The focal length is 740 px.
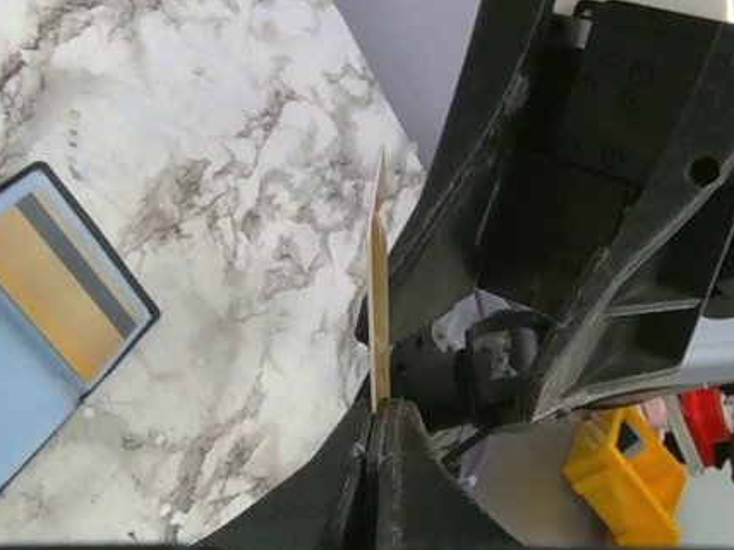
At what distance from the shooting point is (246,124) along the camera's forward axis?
1.835 ft

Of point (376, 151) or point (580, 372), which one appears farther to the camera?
point (376, 151)

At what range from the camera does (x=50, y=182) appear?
0.39 metres

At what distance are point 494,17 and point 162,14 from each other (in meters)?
0.35

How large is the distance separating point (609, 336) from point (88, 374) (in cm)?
26.5

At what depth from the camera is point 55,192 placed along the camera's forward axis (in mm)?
391

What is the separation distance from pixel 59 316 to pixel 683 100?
293 mm

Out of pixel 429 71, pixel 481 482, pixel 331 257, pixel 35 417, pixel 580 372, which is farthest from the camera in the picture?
pixel 429 71

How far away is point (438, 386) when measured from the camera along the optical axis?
1.909ft

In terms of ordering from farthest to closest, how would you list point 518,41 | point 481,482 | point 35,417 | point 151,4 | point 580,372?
point 481,482
point 151,4
point 35,417
point 518,41
point 580,372

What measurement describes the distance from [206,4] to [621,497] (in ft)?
2.28

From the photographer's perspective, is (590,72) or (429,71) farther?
(429,71)

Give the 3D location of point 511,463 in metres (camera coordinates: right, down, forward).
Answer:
(0.154, 0.199, 0.767)

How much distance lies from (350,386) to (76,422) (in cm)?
24.2

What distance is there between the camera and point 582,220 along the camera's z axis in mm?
237

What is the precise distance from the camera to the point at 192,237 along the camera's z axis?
0.48 m

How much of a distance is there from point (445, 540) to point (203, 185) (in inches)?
17.63

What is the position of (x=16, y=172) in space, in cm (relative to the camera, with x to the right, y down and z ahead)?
(-17.6, -5.1, 38.9)

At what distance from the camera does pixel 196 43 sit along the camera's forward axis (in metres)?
0.54

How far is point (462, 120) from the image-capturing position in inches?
8.68

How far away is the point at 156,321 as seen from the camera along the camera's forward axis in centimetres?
43.5

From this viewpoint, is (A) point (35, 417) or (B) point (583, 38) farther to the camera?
(A) point (35, 417)

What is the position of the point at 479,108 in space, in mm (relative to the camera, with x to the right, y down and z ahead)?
(33, -49, 221)
